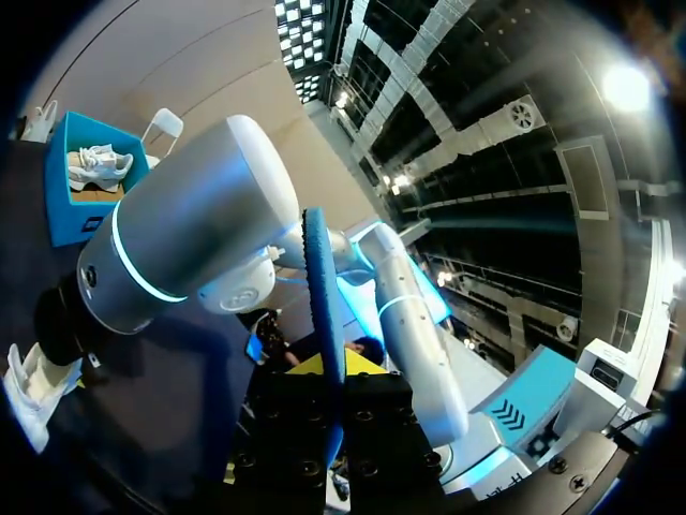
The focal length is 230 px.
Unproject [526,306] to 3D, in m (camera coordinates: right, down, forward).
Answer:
(5.105, 1.199, 4.598)

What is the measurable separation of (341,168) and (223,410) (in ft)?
7.394

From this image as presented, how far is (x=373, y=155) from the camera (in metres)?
7.384

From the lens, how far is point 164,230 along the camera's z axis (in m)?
0.094

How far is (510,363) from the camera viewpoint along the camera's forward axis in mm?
5867

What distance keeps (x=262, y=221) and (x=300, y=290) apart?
2.033m

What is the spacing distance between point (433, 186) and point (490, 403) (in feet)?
19.591

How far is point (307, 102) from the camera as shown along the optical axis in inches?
279.18

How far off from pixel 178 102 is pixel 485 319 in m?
9.215

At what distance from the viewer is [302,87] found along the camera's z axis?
6.181m

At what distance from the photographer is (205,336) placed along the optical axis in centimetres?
62.7

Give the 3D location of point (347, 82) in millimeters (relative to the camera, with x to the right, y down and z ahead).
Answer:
(220, -5747, 5550)

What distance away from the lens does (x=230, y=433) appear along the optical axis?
0.439 m

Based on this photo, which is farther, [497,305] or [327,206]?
[497,305]

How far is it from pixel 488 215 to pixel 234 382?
5816mm

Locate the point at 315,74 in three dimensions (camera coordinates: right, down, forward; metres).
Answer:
(-0.864, -6.440, 5.767)

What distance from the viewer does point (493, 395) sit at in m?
1.453

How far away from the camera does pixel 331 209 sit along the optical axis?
7.271 feet

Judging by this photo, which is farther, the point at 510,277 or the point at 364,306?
the point at 510,277

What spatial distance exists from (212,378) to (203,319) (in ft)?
0.721

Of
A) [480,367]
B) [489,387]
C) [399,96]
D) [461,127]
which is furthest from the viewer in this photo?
[399,96]

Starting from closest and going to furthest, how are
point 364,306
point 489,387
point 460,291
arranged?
point 364,306 < point 489,387 < point 460,291

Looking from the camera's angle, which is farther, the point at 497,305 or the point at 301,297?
the point at 497,305
